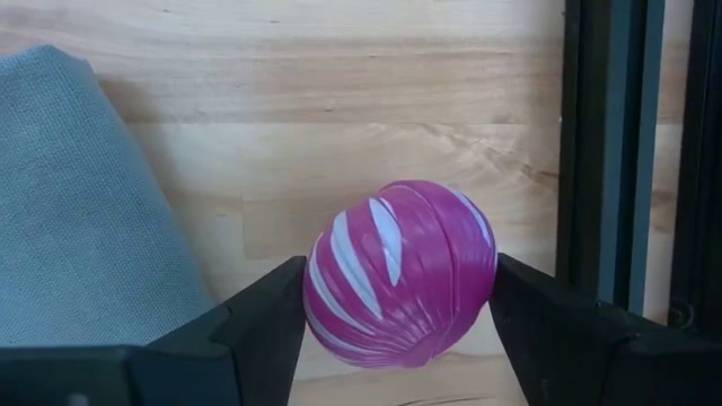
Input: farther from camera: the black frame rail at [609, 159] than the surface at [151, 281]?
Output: yes
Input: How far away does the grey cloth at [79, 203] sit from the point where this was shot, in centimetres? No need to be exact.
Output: roughly 9 cm
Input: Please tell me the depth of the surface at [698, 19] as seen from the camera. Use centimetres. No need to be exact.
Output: roughly 14 cm
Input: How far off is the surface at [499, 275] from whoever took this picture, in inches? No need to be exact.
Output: roughly 4 in
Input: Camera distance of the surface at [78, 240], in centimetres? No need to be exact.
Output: roughly 9 cm
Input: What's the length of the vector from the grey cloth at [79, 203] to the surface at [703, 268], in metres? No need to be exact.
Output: roughly 0.21 m
